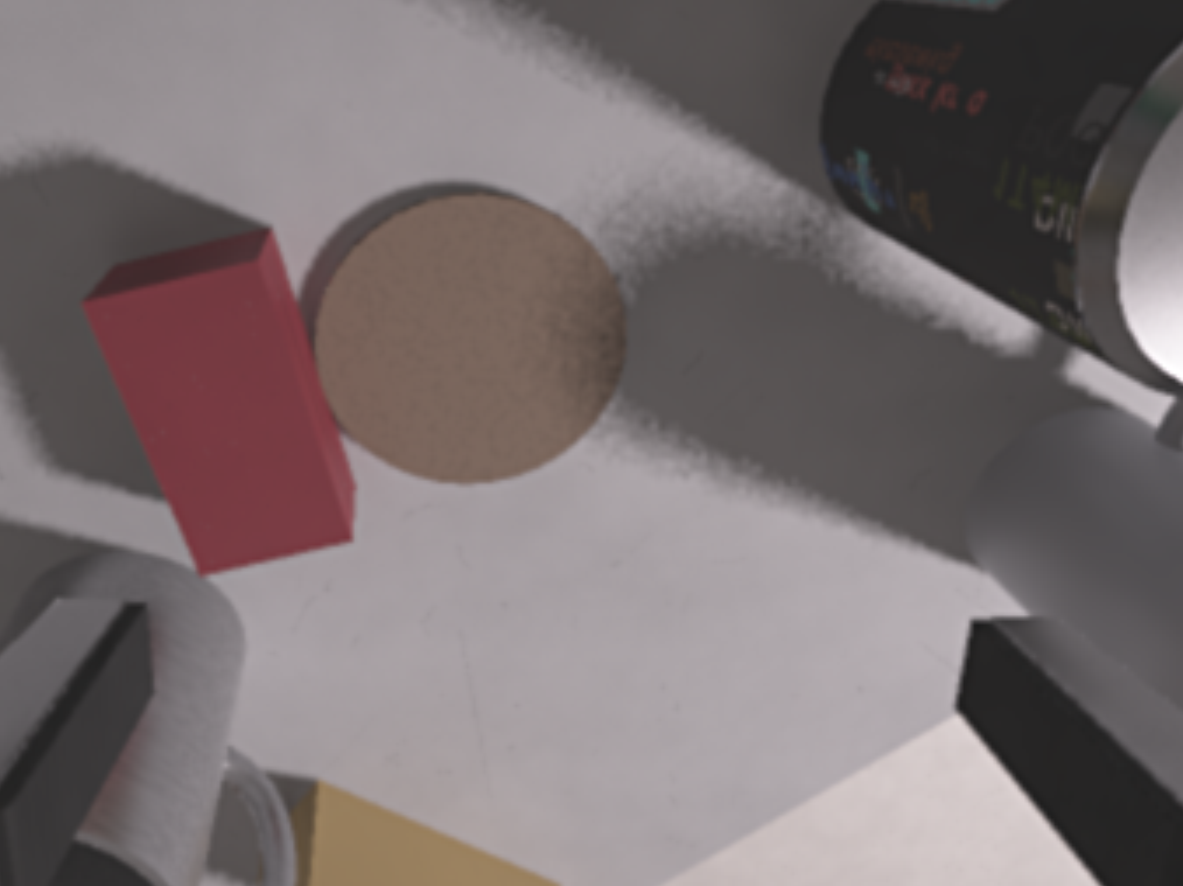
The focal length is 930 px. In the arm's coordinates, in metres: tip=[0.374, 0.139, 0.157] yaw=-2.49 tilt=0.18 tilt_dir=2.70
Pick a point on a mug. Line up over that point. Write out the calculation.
Mug: pixel (141, 817)
Going straight down, the gripper lands at: (456, 232)
Offset right in the picture ≈ -0.078 m
Offset up in the picture ≈ -0.113 m
Picture right, in the arm's axes = (cos(yaw), sin(yaw)) = (cos(-2.49), sin(-2.49)) = (-0.795, -0.606)
Picture up, in the arm's axes = (-sin(yaw), cos(yaw)) = (0.606, -0.795)
Move = offset right × picture right + offset up × picture up = -0.078 × (-0.795, -0.606) + (-0.113) × (0.606, -0.795) = (-0.006, 0.137) m
New position = tip + move = (0.374, 0.139) + (-0.006, 0.137) = (0.368, 0.276) m
Distance to move = √((-0.006)² + 0.137²) = 0.137 m
Lined up before the move (within 0.02 m)? 0.137 ≥ 0.02, so no
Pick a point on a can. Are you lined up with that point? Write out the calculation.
Can: pixel (1125, 152)
Going straight down, the gripper lands at: (456, 232)
Offset right in the picture ≈ 0.097 m
Offset up in the picture ≈ 0.042 m
Picture right, in the arm's axes = (cos(yaw), sin(yaw)) = (cos(-2.49), sin(-2.49)) = (-0.795, -0.606)
Picture up, in the arm's axes = (-sin(yaw), cos(yaw)) = (0.606, -0.795)
Move = offset right × picture right + offset up × picture up = 0.097 × (-0.795, -0.606) + 0.042 × (0.606, -0.795) = (-0.052, -0.092) m
New position = tip + move = (0.374, 0.139) + (-0.052, -0.092) = (0.322, 0.047) m
Distance to move = √((-0.052)² + (-0.092)²) = 0.106 m
Lined up (within 0.02 m)? 0.106 ≥ 0.02, so no
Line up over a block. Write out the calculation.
Block: pixel (225, 400)
Going straight down, the gripper lands at: (456, 232)
Offset right in the picture ≈ -0.060 m
Offset up in the picture ≈ -0.036 m
Picture right, in the arm's axes = (cos(yaw), sin(yaw)) = (cos(-2.49), sin(-2.49)) = (-0.795, -0.606)
Picture up, in the arm's axes = (-sin(yaw), cos(yaw)) = (0.606, -0.795)
Move = offset right × picture right + offset up × picture up = -0.060 × (-0.795, -0.606) + (-0.036) × (0.606, -0.795) = (0.026, 0.065) m
New position = tip + move = (0.374, 0.139) + (0.026, 0.065) = (0.400, 0.204) m
Distance to move = √(0.026² + 0.065²) = 0.070 m
Lined up before the move (within 0.02 m)? 0.070 ≥ 0.02, so no
